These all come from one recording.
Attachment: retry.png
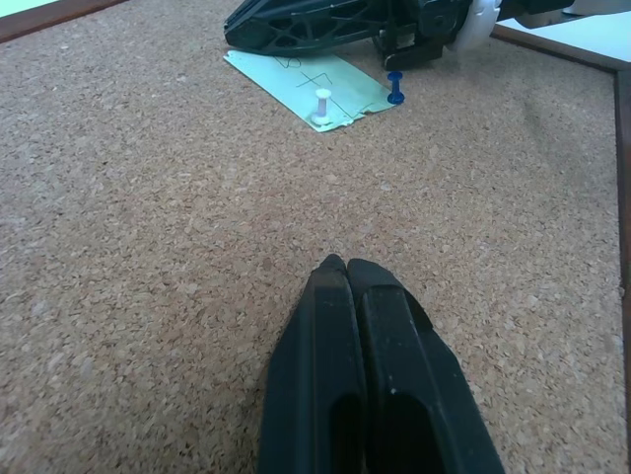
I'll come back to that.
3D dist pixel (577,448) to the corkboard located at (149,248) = 4.5 in
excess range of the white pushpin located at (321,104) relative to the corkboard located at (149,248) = 1.7 in
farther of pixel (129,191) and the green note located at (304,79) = the green note located at (304,79)
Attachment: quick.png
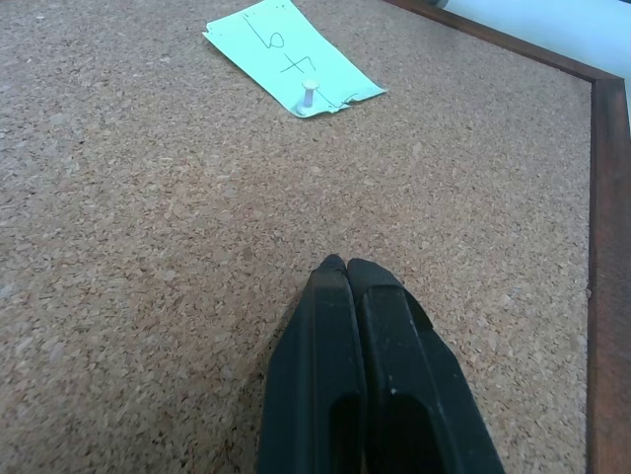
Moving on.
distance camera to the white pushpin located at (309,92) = 5.9 in
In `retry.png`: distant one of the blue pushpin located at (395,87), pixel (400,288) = the blue pushpin located at (395,87)
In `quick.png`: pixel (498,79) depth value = 8.3 in
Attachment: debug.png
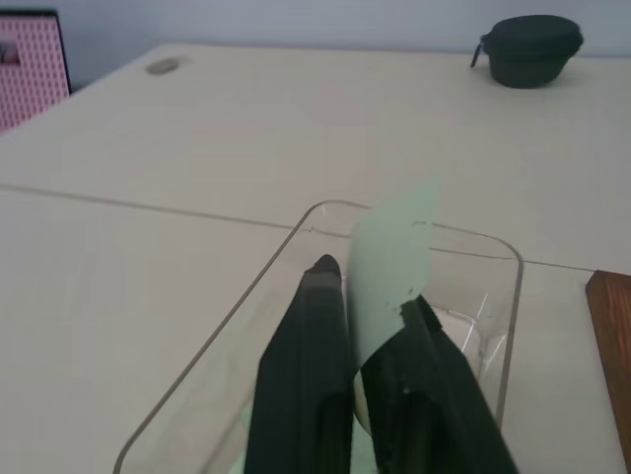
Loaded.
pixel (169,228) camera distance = 14.1 in
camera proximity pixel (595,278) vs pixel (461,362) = pixel (461,362)
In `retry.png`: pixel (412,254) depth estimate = 4.6 in
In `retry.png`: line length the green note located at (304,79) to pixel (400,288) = 5.0 in
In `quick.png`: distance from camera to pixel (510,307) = 4.5 in
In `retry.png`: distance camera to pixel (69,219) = 4.4 in
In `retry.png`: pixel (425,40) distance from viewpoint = 7.2 in
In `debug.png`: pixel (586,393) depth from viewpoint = 8.5 in
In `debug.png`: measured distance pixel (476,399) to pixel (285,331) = 1.3 in
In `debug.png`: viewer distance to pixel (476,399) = 2.4 in
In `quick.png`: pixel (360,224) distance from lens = 4.8 in
